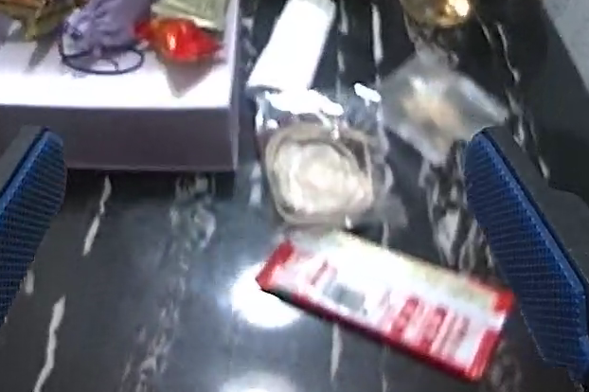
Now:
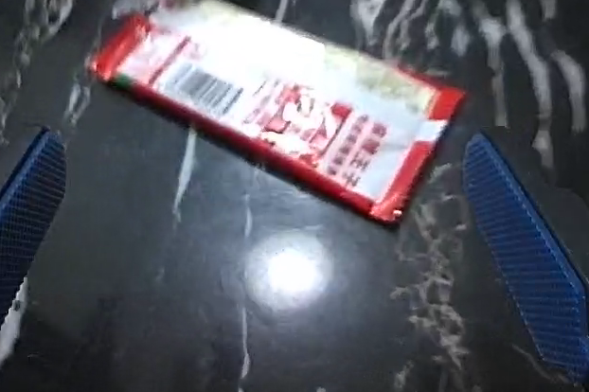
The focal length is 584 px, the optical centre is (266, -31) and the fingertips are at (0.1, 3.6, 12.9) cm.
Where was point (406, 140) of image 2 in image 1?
[482, 327]
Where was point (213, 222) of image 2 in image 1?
[359, 388]
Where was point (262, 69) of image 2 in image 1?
[384, 284]
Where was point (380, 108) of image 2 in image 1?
[464, 308]
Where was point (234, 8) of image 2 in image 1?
[353, 236]
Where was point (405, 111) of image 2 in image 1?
[479, 309]
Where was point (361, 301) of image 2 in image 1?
out of view
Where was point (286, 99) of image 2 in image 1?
[405, 306]
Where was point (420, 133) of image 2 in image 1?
[490, 323]
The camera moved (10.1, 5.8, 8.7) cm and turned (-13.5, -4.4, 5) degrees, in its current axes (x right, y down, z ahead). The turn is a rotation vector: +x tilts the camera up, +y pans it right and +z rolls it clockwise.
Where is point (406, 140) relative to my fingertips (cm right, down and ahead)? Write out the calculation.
In image 1: (482, 327)
Lens distortion: too large to triangulate
Estimated depth ~ 19.2 cm
Right of the camera ~ 4.9 cm
Down from the camera ~ 5.9 cm
Offset = (right, down, depth) - fingertips = (4.9, 5.9, 19.2) - (0.1, 3.6, 12.9) = (4.8, 2.3, 6.3) cm
Would closing now pinch that exact spot? no
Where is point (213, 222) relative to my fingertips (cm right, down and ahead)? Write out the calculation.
In image 1: (359, 388)
Lens distortion: too large to triangulate
Estimated depth ~ 18.7 cm
Right of the camera ~ -1.8 cm
Down from the camera ~ 8.7 cm
Offset = (right, down, depth) - fingertips = (-1.8, 8.7, 18.7) - (0.1, 3.6, 12.9) = (-1.9, 5.1, 5.8) cm
Would closing now pinch that exact spot? no
